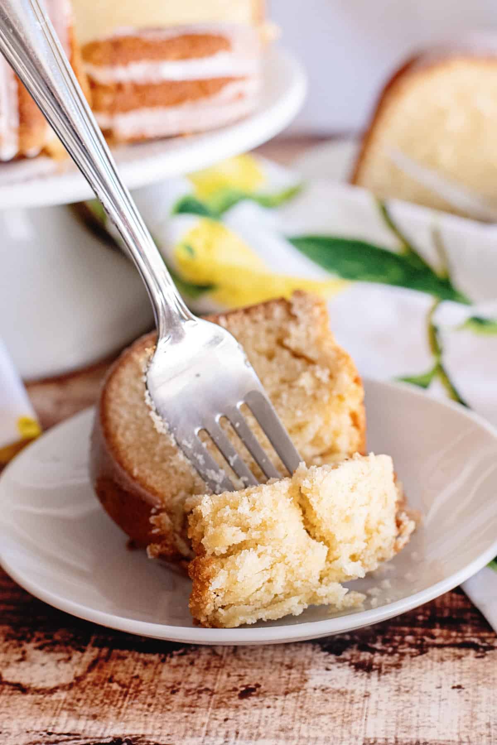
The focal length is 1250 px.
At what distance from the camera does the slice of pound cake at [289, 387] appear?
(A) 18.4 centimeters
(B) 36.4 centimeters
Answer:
B
